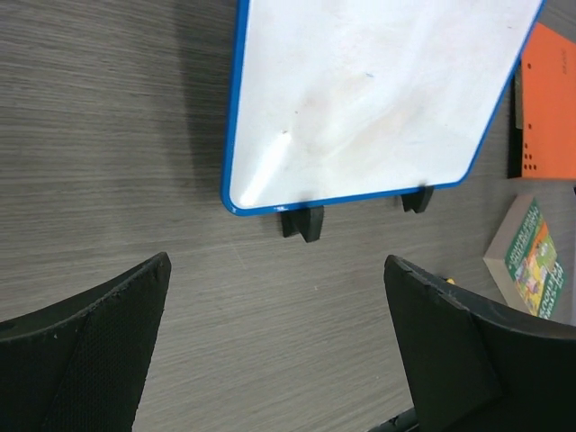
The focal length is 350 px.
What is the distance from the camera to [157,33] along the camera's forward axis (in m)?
0.249

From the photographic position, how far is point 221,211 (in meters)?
0.282

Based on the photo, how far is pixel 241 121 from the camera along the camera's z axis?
22.1 cm

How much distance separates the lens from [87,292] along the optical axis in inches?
4.01

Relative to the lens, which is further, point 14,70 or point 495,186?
point 495,186

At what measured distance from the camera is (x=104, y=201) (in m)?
0.237

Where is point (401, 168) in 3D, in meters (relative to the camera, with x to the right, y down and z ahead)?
(0.105, -0.046, 0.329)

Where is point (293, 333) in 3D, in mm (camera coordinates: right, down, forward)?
(5, 107, 327)

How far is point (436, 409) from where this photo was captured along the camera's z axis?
0.105 m

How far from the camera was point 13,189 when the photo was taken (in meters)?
0.210

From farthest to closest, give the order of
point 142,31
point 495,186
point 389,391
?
1. point 495,186
2. point 389,391
3. point 142,31

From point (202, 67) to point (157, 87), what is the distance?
0.129 feet

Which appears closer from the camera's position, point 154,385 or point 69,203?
point 69,203

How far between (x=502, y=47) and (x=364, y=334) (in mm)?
307

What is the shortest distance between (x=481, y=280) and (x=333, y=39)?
41.9 cm

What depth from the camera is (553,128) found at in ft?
1.845

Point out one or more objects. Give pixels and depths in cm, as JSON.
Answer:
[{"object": "whiteboard", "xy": [378, 99], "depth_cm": 27.3}]

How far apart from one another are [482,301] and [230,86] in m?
0.174
